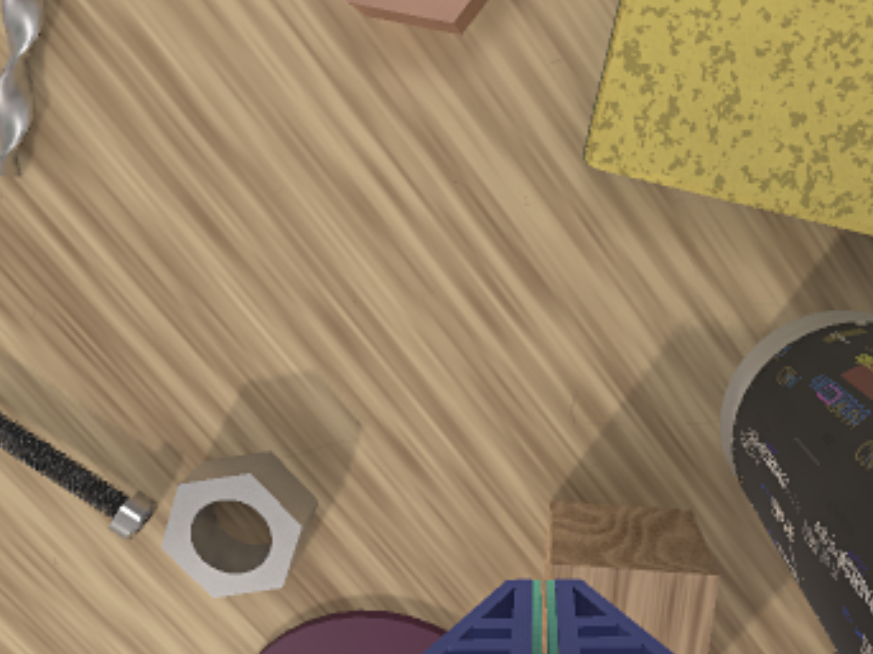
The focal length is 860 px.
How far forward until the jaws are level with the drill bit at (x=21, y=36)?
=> Roughly 10.4 centimeters.
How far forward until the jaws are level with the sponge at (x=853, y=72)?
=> Roughly 8.2 centimeters.
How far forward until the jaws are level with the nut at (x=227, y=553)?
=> Roughly 10.2 centimeters.
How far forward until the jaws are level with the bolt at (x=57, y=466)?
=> Roughly 10.3 centimeters.
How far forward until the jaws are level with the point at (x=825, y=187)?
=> Roughly 8.2 centimeters.
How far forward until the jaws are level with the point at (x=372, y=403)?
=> Roughly 11.0 centimeters.
